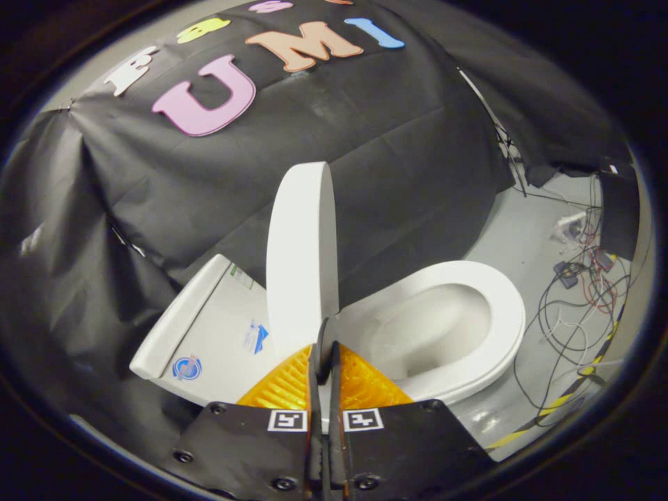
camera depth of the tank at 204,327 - 29.5 cm
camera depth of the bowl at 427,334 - 44.6 cm
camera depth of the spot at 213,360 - 26.5 cm
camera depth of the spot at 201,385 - 21.7 cm
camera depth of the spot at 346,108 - 57.9 cm
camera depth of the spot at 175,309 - 27.4 cm
